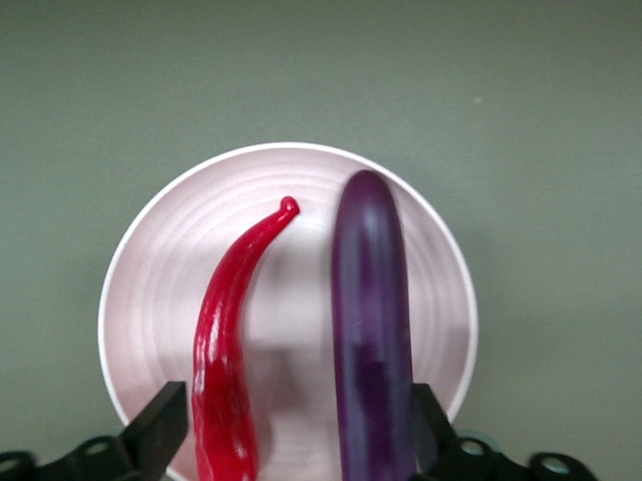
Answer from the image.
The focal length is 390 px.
hand lateral shift for the red chili pepper at [224, 426]:
4 centimeters to the left.
gap fingertips the plate at [171, 251]:
11 centimeters.
fingertips → the eggplant at [371, 313]:
5 centimeters.
the red chili pepper at [224, 426] approach depth from the fingertips:
3 centimeters.
wrist cam up-down from the gripper axis to the red chili pepper at [224, 426]:
3 centimeters down.
